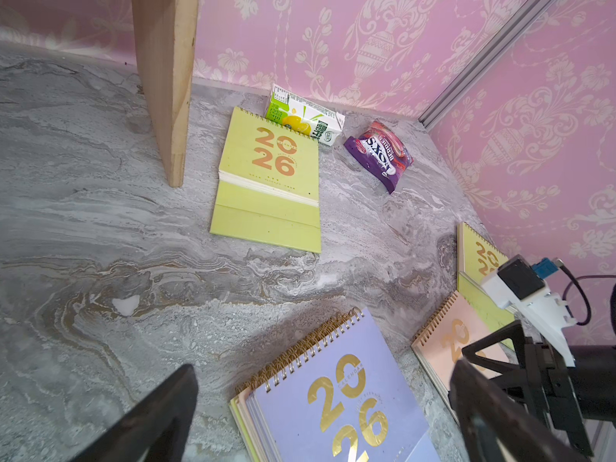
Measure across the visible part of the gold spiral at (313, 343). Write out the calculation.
True span ~ 13.3 cm
Endpoints: (253, 389), (359, 309)
Span in pixels = sqrt((359 - 253)**2 + (389 - 309)**2) = 133 px
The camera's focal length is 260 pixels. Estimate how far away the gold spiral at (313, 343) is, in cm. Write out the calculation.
Distance = focal length * true span / span in pixels = 260 * 13.3 / 133 = 26.0 cm
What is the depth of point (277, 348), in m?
0.293
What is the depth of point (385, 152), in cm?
52.8
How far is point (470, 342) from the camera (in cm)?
42.2
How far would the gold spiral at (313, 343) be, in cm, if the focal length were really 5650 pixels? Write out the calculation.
Distance = focal length * true span / span in pixels = 5650 * 13.3 / 133 = 565.0 cm
